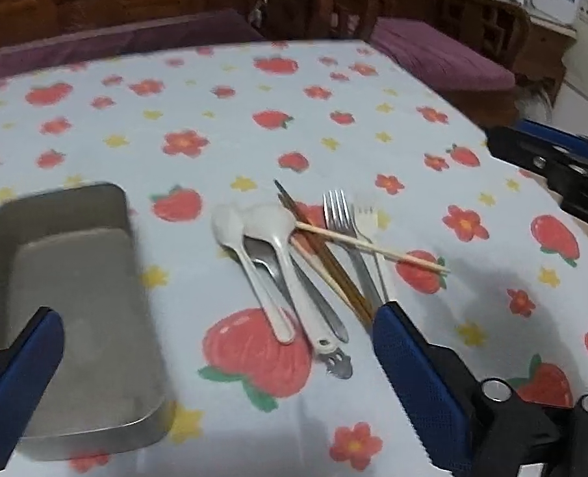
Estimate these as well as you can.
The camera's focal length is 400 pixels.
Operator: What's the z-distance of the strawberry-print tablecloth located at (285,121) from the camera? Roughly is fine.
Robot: Its depth is about 0.51 meters.
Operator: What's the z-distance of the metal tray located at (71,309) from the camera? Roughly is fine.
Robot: Its depth is about 0.27 meters.
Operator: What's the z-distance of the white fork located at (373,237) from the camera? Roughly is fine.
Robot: Its depth is about 0.38 meters.
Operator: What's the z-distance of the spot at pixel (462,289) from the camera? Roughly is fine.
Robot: Its depth is about 0.35 meters.
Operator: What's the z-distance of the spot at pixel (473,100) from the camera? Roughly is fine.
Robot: Its depth is about 1.09 meters.
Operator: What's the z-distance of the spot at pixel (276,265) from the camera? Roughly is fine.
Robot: Its depth is about 0.33 meters.
